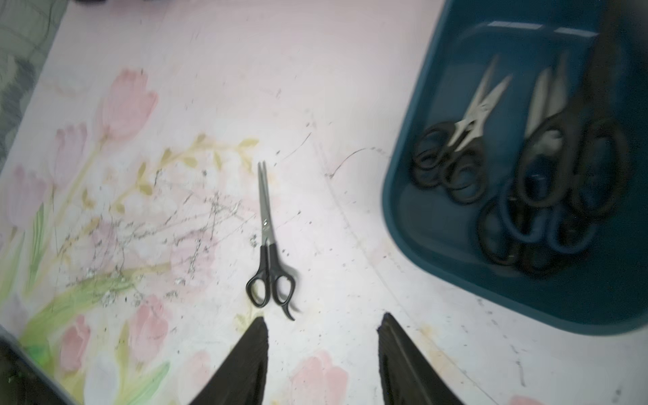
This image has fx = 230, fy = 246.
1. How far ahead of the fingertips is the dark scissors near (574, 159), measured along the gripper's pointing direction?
It's 9.9 cm.
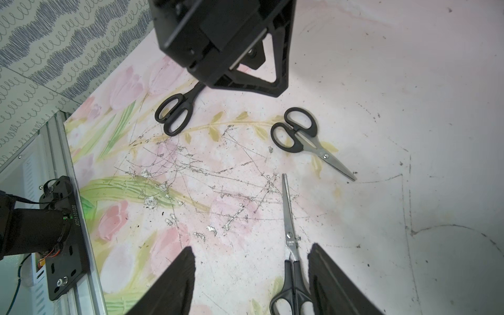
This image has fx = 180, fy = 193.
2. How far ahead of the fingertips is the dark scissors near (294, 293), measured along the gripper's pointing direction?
It's 4.2 cm.
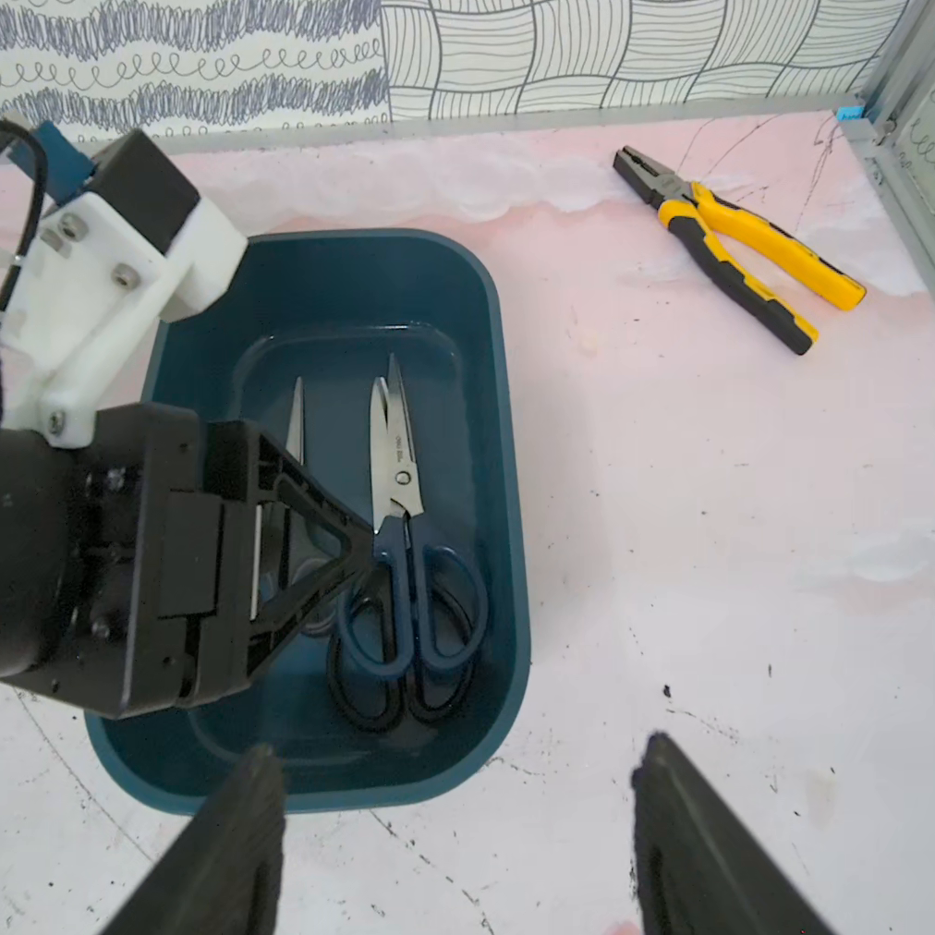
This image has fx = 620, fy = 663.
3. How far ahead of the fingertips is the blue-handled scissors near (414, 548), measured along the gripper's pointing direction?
It's 17.0 cm.
